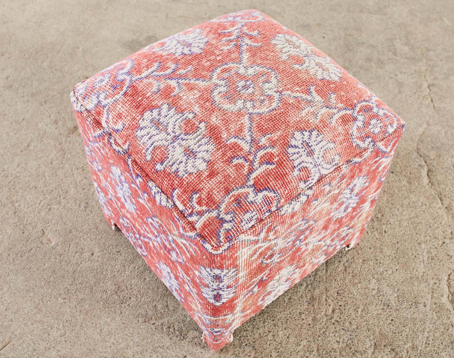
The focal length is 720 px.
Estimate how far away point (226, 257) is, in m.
1.203
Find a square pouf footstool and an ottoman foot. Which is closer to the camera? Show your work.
Square pouf footstool: pixel (234, 162), depth ~ 123.0 cm
Ottoman foot: pixel (217, 343), depth ~ 145.8 cm
Depths: 123.0 < 145.8
Answer: square pouf footstool
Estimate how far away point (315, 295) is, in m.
1.588
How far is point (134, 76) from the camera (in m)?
1.345
